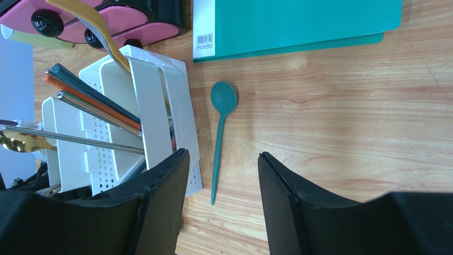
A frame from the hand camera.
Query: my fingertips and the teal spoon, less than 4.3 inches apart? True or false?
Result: False.
